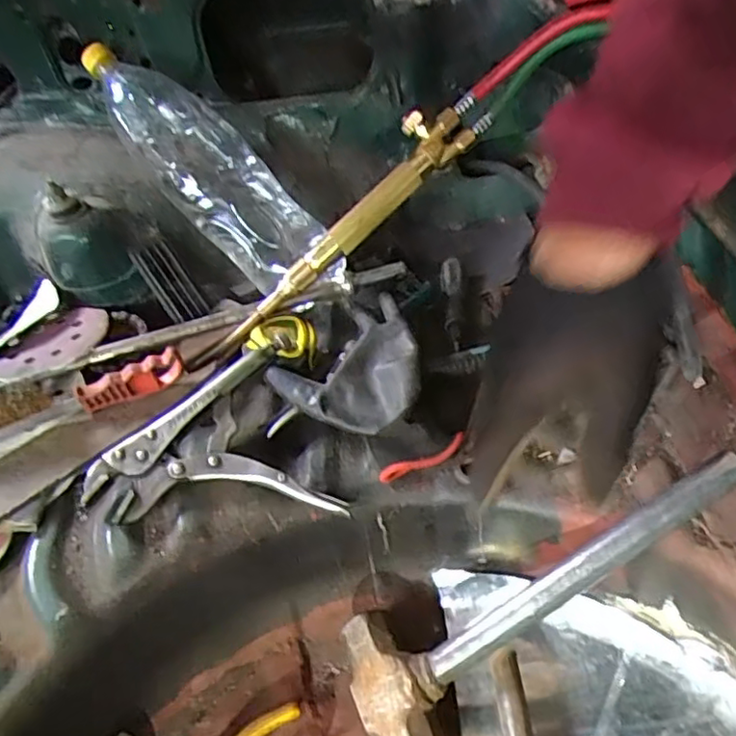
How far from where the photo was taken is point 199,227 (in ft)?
2.289

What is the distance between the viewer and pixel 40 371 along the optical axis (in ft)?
1.983

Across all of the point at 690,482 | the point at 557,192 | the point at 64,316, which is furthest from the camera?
the point at 64,316

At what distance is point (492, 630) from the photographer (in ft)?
1.617

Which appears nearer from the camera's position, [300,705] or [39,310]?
[300,705]

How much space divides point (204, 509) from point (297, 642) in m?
0.150

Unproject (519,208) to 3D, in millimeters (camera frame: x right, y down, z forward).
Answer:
(187, -197, 797)

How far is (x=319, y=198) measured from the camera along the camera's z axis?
0.791 meters

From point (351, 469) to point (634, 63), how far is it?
0.373 metres

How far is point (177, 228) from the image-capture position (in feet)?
2.331

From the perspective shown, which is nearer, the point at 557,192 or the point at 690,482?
the point at 557,192

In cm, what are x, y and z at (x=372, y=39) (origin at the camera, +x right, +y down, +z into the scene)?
(0.5, -37.5, 73.7)

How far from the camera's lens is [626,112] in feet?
0.929

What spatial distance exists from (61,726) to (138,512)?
154 mm

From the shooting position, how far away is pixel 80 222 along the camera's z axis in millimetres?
646

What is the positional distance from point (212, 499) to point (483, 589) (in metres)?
0.251

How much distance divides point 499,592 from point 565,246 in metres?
0.372

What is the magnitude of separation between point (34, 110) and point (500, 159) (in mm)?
569

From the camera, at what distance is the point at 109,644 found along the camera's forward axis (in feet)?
1.565

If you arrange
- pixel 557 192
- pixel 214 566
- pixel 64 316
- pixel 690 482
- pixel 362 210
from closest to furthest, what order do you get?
pixel 557 192
pixel 690 482
pixel 214 566
pixel 362 210
pixel 64 316

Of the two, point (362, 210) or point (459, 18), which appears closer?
point (362, 210)

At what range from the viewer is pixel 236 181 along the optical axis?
0.719m

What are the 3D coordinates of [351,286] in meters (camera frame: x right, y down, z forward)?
(-0.017, -0.083, 0.655)
